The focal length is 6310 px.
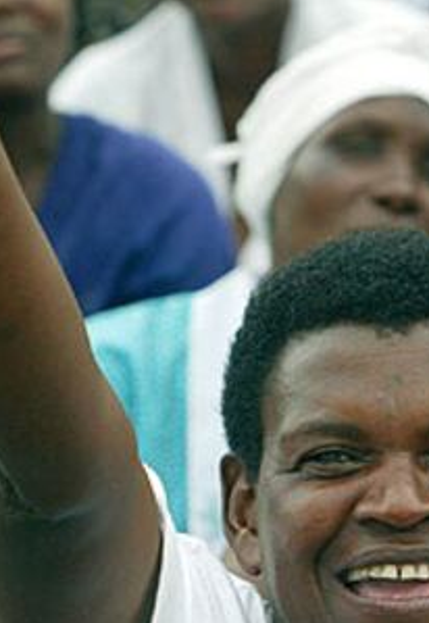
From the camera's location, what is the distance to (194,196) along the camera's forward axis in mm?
12161

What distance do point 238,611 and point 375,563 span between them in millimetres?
344

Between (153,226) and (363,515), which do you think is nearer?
(363,515)

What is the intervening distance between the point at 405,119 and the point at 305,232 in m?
0.37

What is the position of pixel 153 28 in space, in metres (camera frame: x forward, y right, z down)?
(13.94, -0.14, -0.63)

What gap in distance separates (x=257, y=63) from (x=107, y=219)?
1.85 metres

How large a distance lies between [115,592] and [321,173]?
4.59 metres

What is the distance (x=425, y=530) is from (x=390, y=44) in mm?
4928

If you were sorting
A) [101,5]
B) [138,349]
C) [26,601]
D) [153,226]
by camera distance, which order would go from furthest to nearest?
[101,5] → [153,226] → [138,349] → [26,601]

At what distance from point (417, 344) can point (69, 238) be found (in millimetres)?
5182

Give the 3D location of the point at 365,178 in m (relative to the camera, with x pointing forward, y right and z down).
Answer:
(11.00, 0.26, -0.23)

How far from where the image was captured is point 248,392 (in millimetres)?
7085

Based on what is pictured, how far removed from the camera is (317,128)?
11177mm

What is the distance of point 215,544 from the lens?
9477 mm

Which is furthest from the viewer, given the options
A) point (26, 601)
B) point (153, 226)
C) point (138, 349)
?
point (153, 226)

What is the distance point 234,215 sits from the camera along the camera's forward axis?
13.0m

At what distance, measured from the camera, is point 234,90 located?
13.9 metres

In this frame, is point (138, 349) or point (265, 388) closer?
point (265, 388)

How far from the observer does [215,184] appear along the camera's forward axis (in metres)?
13.3

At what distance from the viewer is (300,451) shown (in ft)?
22.3

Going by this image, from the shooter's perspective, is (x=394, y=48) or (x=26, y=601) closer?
(x=26, y=601)

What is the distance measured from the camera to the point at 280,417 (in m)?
6.92

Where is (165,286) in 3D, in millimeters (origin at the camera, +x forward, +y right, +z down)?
(11941, -93, -47)
